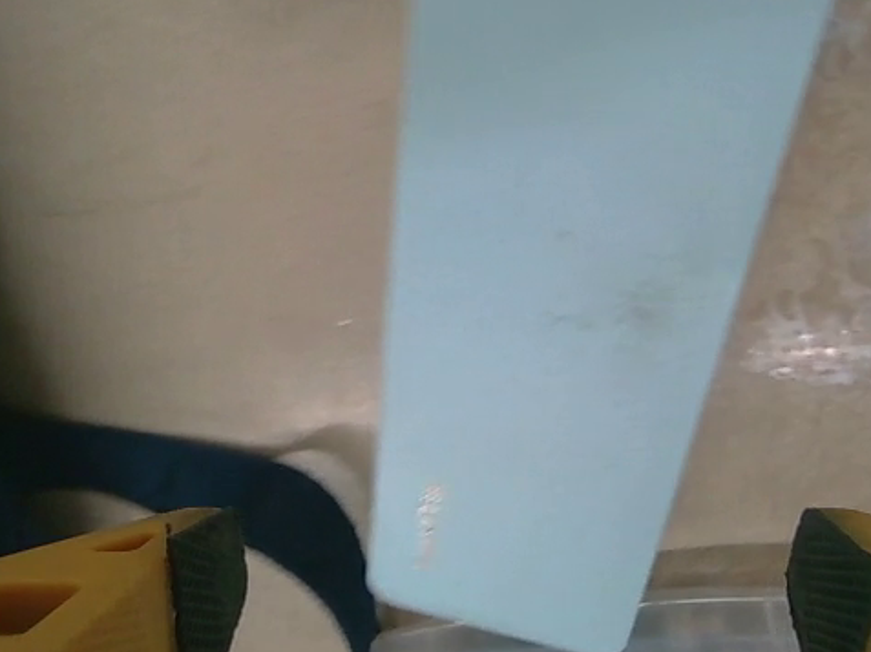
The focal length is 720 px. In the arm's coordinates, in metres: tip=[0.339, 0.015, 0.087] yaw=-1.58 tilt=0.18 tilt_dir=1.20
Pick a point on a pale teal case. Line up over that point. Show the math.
Pale teal case: at (619, 11)
Where the gripper would land: (564, 377)
Offset right in the image ≈ 0.007 m
Offset up in the image ≈ 0.066 m
Image right, in the arm's axes = (cos(yaw), sin(yaw)) = (cos(-1.58), sin(-1.58)) = (-0.009, -1.000)
Image up, in the arm's axes = (-sin(yaw), cos(yaw)) = (1.000, -0.009)
Move = offset right * image right + offset up * image up = 0.007 * (-0.009, -1.000) + 0.066 * (1.000, -0.009) = (0.066, -0.008) m
Goal = tip + move = (0.339, 0.015) + (0.066, -0.008) = (0.405, 0.007) m
Length of the move = sqrt(0.066^2 + (-0.008)^2) = 0.066 m
Lined up to begin with (within 0.02 m)? 0.066 >= 0.02, so no
